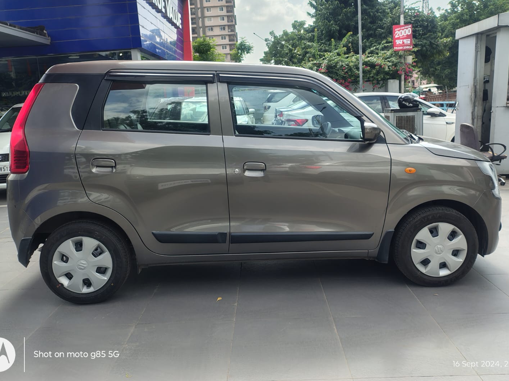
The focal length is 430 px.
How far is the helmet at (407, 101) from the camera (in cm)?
758.2
